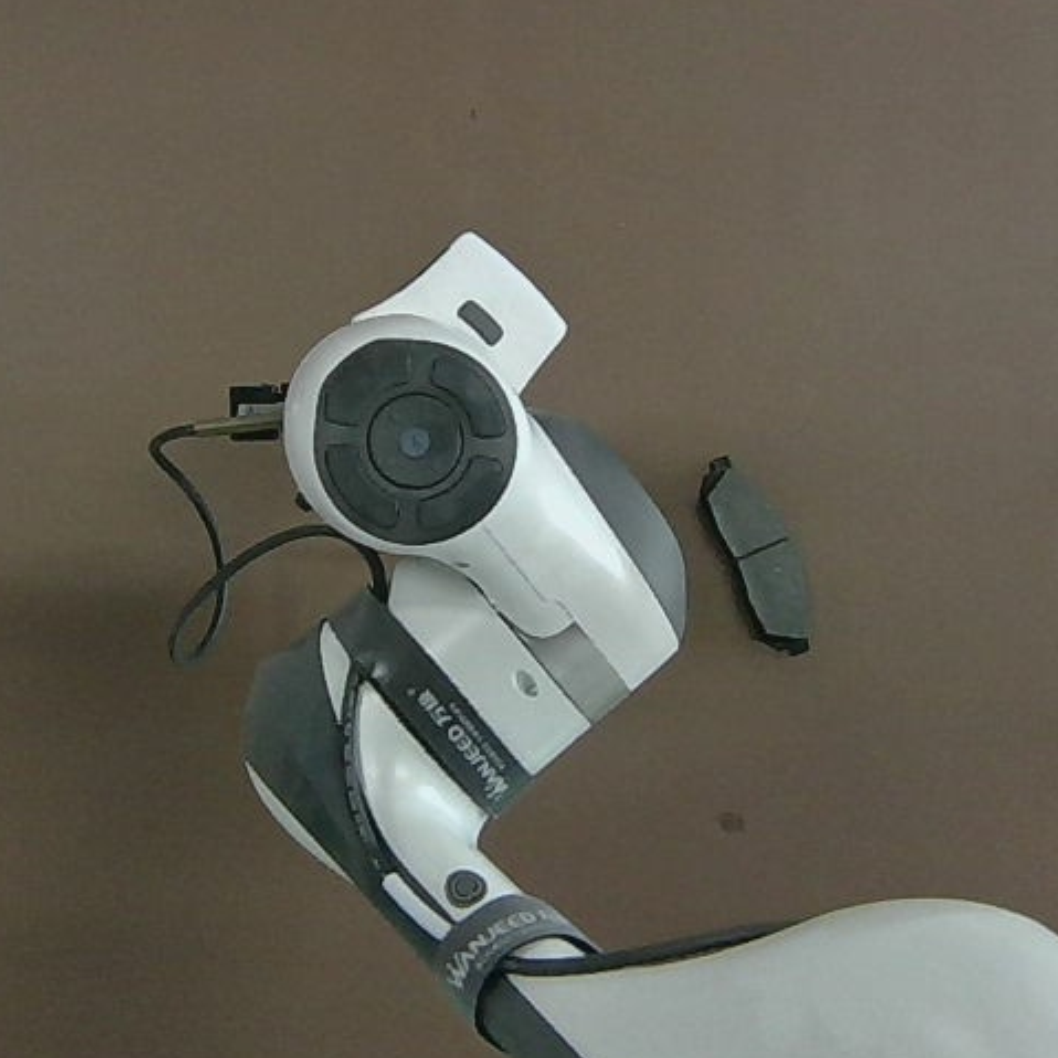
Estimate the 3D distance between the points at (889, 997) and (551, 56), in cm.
62.3
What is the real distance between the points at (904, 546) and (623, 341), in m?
0.20
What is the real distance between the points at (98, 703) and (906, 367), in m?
0.50
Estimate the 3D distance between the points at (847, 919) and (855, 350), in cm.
49.7
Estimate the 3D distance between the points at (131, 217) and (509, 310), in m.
0.32
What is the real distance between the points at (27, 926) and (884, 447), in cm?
55.6
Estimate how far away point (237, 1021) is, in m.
0.83
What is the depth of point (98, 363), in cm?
88.2
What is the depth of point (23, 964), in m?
0.83
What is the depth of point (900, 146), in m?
0.90
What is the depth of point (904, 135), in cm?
90.3
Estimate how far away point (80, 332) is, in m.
0.89
